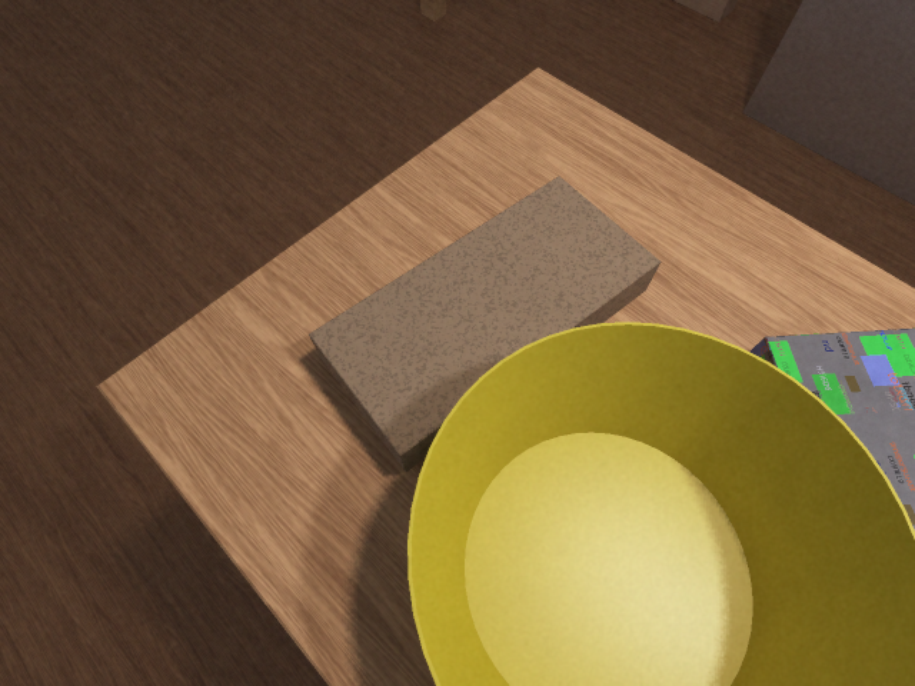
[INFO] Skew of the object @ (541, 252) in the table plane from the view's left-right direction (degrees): 38°
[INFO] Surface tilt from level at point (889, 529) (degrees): 78°
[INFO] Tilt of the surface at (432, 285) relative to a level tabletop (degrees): 0°
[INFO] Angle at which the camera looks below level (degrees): 62°
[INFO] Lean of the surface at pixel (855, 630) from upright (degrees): 12°
